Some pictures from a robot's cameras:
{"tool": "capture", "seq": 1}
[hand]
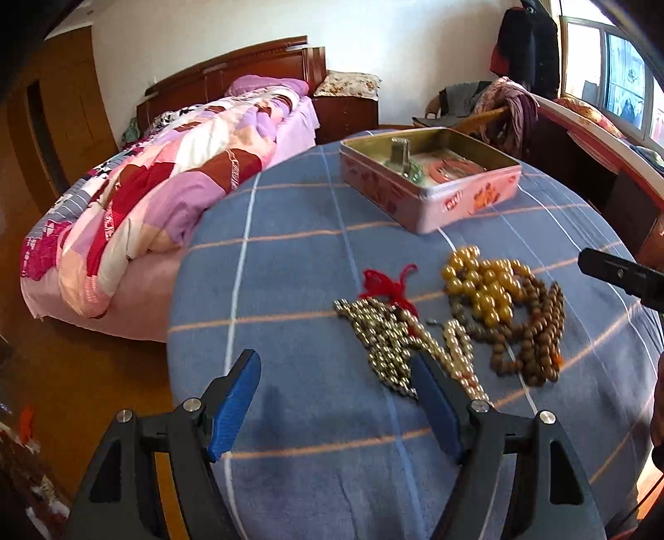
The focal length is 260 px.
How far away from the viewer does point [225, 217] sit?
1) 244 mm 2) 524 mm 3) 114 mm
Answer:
1
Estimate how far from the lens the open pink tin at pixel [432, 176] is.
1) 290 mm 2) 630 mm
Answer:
1
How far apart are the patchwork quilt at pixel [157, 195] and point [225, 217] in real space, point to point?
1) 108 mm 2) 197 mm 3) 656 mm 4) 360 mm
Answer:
4
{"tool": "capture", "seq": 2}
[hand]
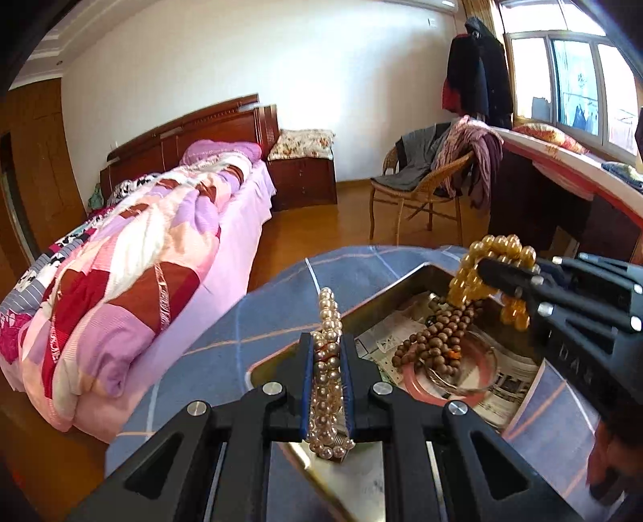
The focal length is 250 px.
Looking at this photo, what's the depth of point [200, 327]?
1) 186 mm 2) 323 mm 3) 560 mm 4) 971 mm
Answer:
3
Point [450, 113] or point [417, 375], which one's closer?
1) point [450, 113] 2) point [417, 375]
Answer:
2
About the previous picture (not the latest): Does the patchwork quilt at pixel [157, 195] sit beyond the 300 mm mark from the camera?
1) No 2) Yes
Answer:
2
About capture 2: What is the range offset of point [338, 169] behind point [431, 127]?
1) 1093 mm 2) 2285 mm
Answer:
1
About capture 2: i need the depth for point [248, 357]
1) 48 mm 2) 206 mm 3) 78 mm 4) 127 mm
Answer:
2
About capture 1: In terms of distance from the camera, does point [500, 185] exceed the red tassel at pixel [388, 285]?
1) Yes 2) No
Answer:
1
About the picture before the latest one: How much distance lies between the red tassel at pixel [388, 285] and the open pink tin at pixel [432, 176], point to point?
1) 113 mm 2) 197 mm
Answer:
2
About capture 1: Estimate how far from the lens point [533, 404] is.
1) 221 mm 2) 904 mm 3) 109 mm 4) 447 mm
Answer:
3
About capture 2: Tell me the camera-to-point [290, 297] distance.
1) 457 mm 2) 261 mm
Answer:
2
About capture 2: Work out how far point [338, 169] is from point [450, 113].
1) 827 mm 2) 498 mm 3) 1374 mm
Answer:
3
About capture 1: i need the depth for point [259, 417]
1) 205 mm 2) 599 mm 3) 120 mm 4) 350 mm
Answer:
3
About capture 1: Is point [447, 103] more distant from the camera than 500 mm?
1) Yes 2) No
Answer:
1
